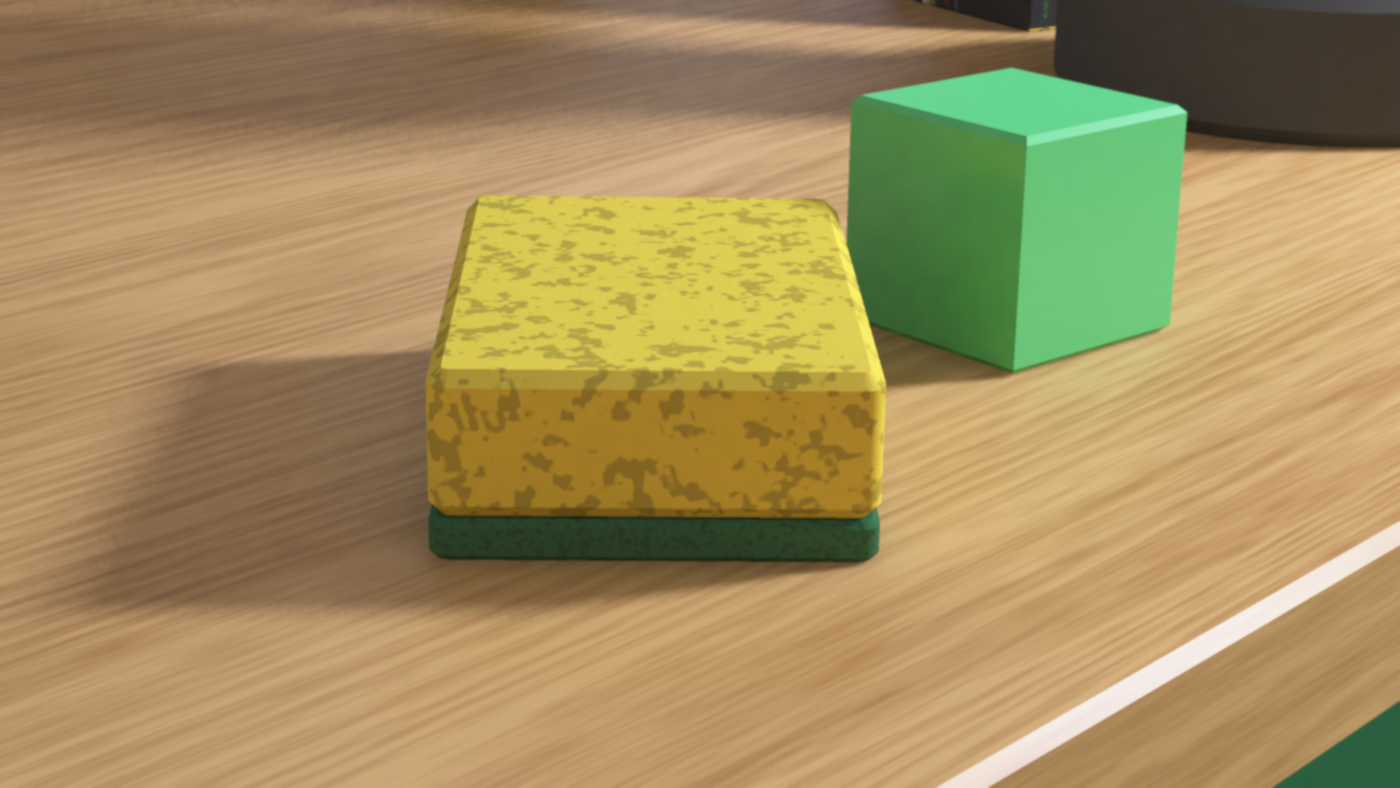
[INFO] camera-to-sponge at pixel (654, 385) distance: 331 mm
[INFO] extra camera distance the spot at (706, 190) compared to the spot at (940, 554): 182 mm
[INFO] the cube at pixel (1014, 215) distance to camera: 407 mm
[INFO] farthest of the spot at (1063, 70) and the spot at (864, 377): the spot at (1063, 70)
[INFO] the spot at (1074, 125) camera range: 411 mm
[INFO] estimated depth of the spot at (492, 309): 356 mm
